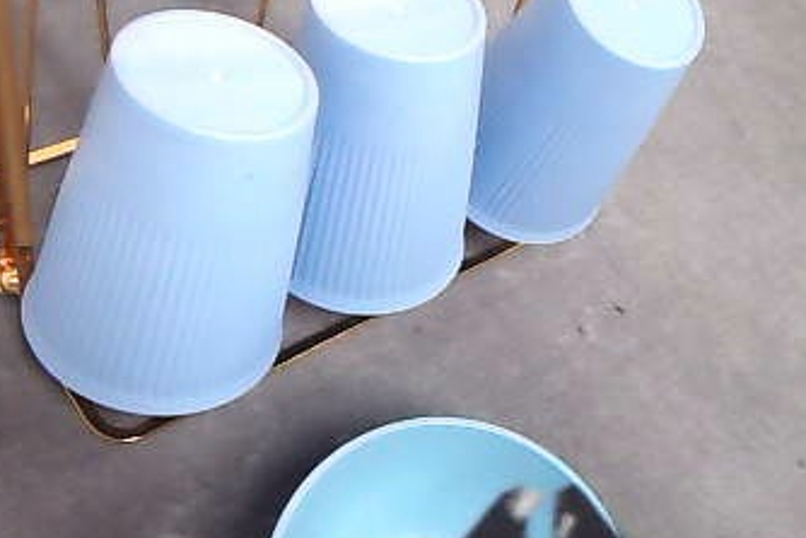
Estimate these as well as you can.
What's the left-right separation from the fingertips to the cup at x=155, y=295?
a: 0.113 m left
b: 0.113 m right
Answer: a
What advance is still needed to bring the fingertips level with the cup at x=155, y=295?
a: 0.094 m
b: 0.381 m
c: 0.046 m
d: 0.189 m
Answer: d
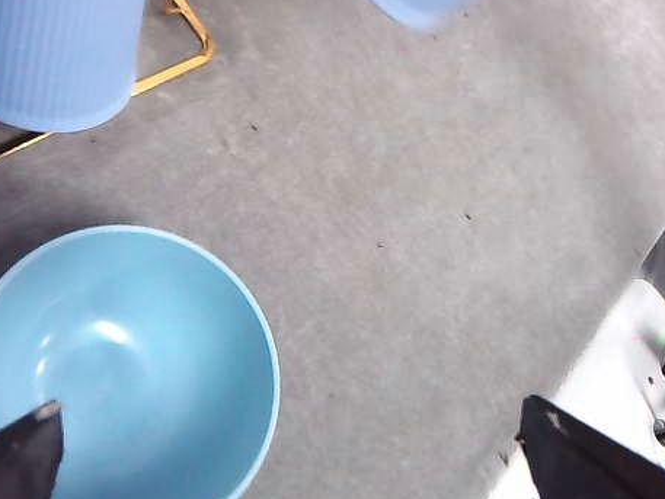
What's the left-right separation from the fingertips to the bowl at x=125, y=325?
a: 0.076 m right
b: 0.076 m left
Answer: b
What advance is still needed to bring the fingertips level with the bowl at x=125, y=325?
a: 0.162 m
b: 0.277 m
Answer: a
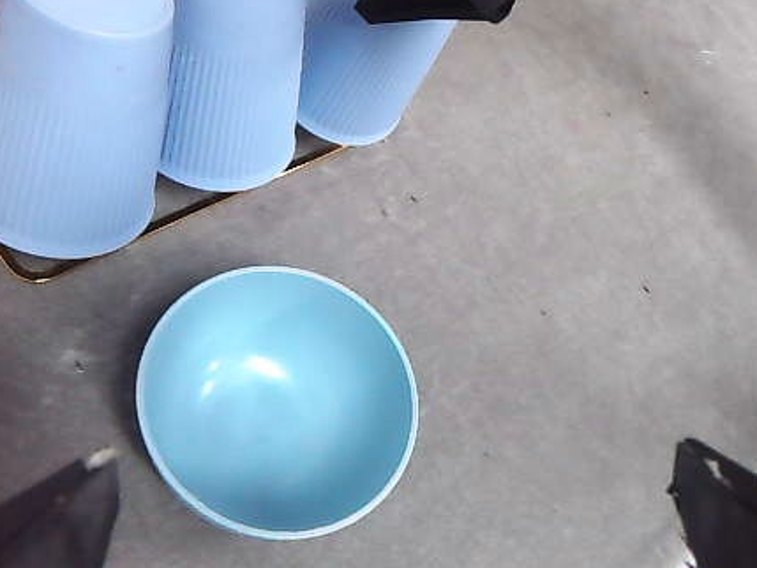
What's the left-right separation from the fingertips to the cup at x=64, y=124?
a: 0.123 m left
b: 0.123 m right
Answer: a
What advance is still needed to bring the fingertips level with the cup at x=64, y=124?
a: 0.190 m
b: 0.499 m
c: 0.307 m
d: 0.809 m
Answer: a
